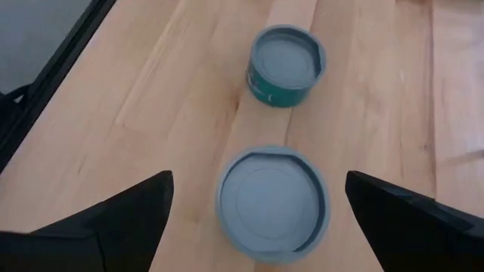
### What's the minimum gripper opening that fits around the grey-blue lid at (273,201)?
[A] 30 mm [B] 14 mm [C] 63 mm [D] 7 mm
C

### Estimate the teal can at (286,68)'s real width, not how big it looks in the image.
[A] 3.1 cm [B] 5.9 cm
B

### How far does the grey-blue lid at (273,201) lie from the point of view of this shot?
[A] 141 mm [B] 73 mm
A

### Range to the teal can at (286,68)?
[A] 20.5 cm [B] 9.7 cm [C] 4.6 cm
A

